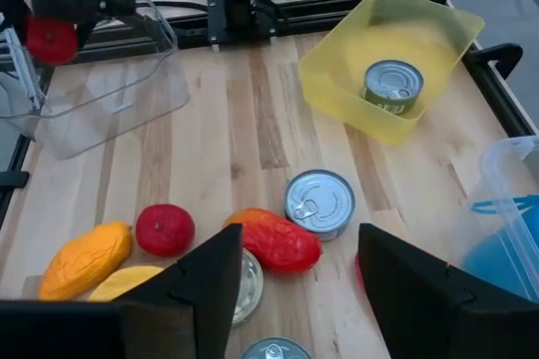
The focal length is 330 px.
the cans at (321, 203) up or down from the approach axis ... down
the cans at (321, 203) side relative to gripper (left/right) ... right
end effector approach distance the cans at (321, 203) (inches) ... 10.6
